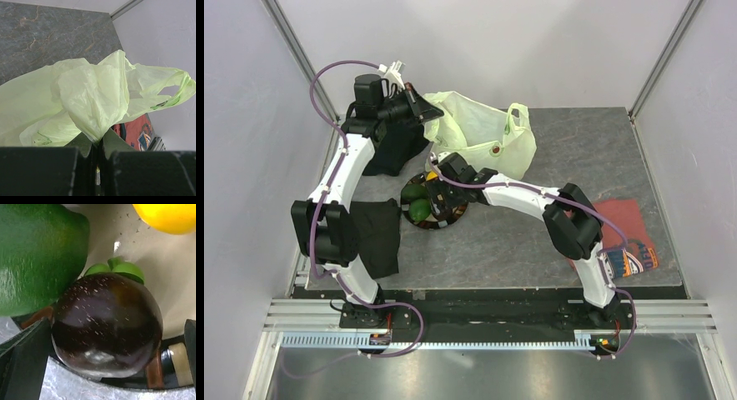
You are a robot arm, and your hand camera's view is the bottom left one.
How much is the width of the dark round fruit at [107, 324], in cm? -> 6 centimeters
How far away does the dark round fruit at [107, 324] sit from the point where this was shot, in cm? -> 14 centimeters
